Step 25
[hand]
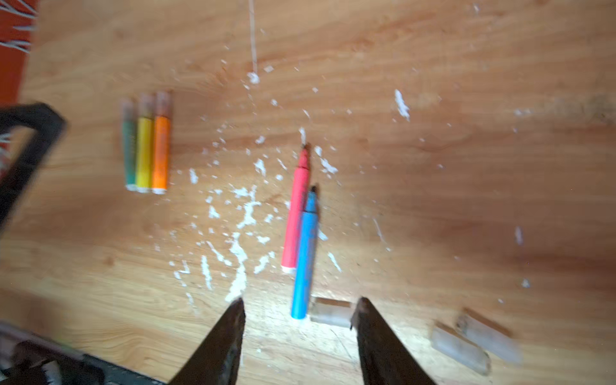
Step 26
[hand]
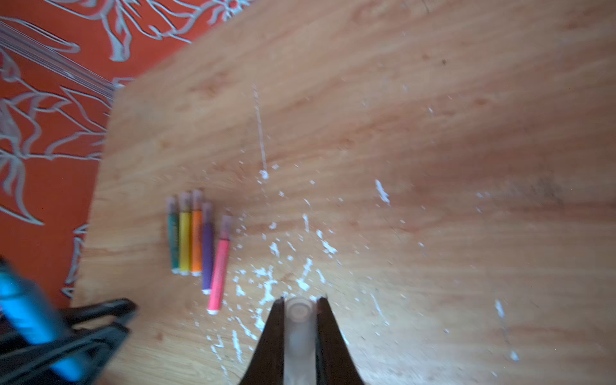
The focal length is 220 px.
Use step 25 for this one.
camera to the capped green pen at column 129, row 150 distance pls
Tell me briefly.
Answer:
Looks like 30.7 cm.
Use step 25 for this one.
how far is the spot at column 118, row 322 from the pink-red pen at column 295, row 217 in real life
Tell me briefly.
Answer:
Close to 28.5 cm.
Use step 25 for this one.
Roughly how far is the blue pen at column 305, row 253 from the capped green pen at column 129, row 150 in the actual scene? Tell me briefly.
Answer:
Around 28.9 cm, point to point.
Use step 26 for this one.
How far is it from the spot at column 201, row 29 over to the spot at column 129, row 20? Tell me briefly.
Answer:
Roughly 16.1 cm in a straight line.
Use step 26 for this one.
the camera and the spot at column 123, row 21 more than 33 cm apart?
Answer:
Yes
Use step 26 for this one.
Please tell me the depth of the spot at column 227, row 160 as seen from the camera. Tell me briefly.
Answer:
38.3 cm.
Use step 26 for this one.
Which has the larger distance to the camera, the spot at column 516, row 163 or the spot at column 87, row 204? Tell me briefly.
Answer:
That would be the spot at column 87, row 204.
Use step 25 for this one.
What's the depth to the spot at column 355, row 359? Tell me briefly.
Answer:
Estimated at 19.4 cm.
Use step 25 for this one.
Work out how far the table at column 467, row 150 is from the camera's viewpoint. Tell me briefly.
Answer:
It's roughly 18.9 cm from the lens.
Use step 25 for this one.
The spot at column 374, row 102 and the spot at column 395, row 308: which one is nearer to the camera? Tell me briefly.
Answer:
The spot at column 395, row 308, I think.
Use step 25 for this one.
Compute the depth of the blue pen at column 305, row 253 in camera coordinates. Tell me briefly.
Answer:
I'd estimate 20.7 cm.
